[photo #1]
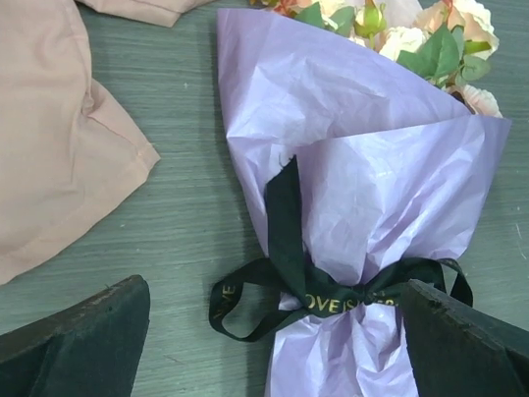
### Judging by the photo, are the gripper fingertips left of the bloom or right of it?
left

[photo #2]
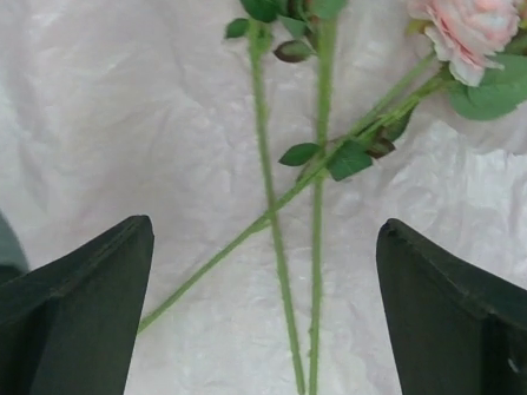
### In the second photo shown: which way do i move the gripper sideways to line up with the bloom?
right

